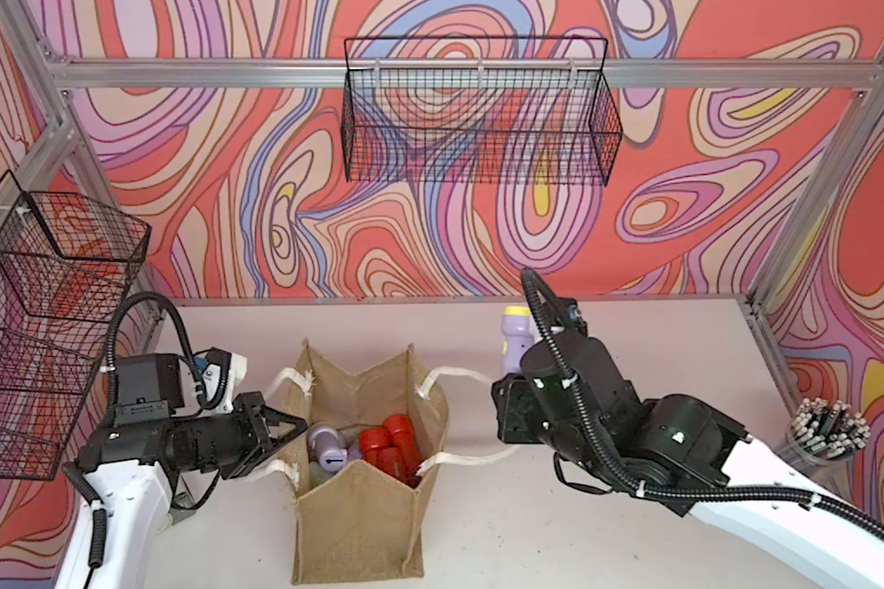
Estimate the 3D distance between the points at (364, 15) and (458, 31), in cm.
13.2
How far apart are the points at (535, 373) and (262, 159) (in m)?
0.717
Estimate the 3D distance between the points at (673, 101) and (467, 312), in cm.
50.5
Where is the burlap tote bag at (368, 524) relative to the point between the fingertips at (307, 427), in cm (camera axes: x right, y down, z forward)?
7.3, 12.7, 2.4
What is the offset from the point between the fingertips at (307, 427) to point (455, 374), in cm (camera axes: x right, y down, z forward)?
18.5, -6.5, 3.6
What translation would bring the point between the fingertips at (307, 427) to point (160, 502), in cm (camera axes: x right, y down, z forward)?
-8.3, 4.2, -23.4
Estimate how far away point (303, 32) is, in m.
0.891
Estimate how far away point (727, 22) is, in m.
0.877
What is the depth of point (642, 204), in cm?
110.9
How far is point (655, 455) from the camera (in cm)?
47.1
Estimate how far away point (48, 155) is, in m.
0.887
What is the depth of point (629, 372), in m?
1.118
